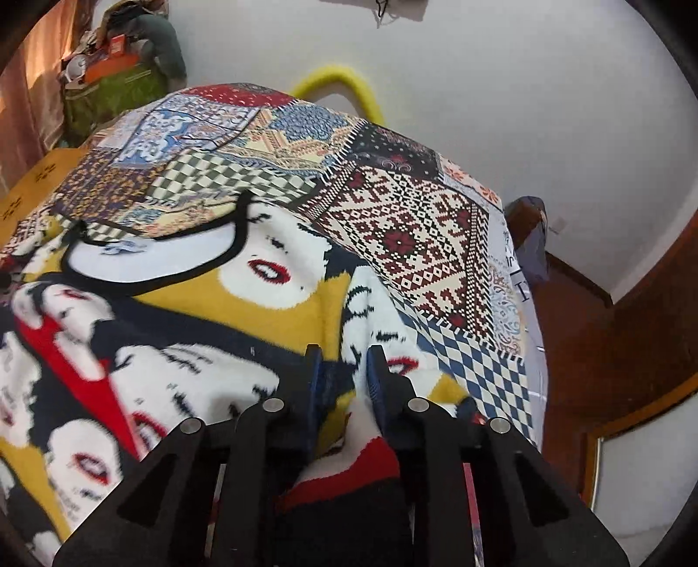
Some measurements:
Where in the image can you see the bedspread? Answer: <415, 227>
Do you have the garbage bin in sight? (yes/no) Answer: no
